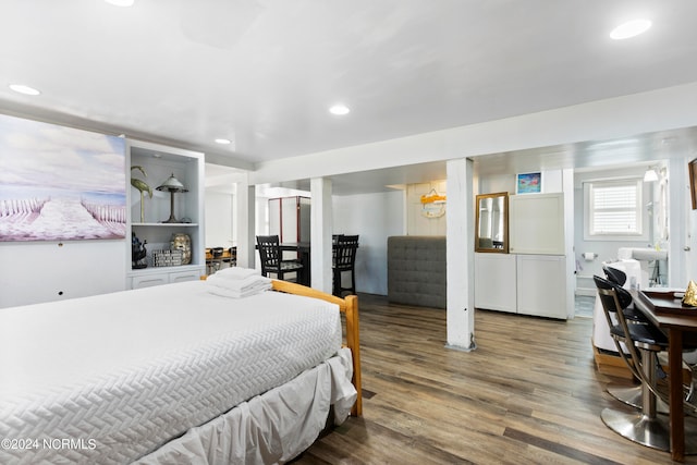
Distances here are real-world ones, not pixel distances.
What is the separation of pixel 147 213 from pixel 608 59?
437 cm

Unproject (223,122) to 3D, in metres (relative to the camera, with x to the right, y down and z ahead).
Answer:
(-1.18, -1.04, 3.13)

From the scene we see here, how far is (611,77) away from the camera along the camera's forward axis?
7.31 feet

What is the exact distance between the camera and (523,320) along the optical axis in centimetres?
446

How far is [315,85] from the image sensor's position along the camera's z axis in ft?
7.63

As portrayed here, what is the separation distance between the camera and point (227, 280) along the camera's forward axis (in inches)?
93.8

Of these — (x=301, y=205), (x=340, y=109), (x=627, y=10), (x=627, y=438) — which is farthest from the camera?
(x=301, y=205)

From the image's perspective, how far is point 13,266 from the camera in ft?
8.48

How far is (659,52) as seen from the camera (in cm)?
191

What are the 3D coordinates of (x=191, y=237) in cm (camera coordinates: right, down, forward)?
(-188, 7, 397)

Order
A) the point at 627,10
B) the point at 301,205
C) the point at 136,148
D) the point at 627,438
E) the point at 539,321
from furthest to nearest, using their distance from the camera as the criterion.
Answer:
the point at 301,205, the point at 539,321, the point at 136,148, the point at 627,438, the point at 627,10

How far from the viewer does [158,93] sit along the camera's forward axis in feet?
8.07

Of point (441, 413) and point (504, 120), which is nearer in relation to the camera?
point (441, 413)

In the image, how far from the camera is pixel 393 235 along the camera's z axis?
6258 mm

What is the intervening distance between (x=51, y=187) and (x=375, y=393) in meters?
3.06

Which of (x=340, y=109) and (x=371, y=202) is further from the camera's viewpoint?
(x=371, y=202)

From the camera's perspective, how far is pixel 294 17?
1.59 meters

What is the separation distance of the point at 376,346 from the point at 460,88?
2552 millimetres

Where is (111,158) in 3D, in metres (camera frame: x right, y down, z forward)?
(-2.17, -0.68, 3.04)

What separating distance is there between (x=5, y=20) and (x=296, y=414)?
2396 millimetres

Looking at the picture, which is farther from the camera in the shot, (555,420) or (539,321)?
(539,321)

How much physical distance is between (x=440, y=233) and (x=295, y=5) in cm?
476

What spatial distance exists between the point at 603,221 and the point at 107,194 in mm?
7572
